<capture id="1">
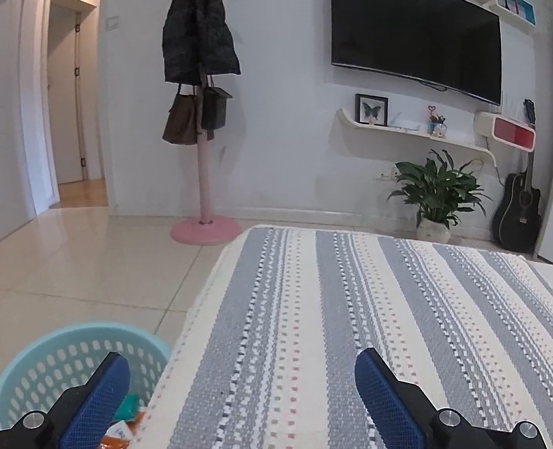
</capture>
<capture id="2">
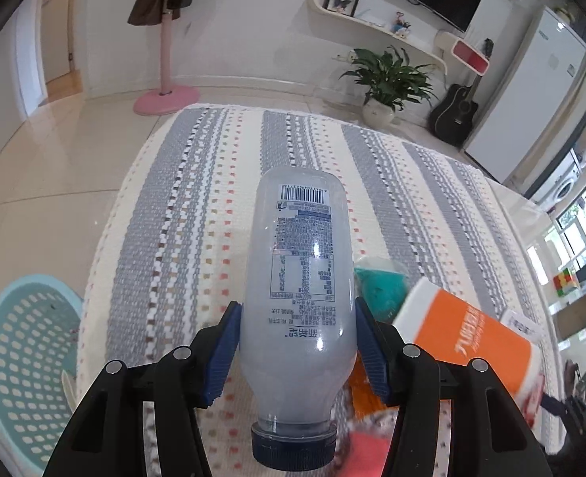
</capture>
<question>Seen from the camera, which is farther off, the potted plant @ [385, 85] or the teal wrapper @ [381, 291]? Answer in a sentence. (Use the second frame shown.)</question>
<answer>Between the teal wrapper @ [381, 291] and the potted plant @ [385, 85], the one that lies farther from the camera is the potted plant.</answer>
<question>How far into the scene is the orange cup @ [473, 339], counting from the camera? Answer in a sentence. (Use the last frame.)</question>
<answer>The camera sees the orange cup @ [473, 339] at a depth of 114 millimetres.</answer>
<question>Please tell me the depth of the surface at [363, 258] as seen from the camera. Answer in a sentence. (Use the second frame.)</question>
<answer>The distance between the lens and the surface at [363, 258] is 219 millimetres.</answer>
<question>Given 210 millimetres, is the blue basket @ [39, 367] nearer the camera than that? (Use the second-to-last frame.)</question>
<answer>No</answer>
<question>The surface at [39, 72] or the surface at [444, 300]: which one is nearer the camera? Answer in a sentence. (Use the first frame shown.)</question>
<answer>Between the surface at [39, 72] and the surface at [444, 300], the lens is nearest to the surface at [444, 300].</answer>
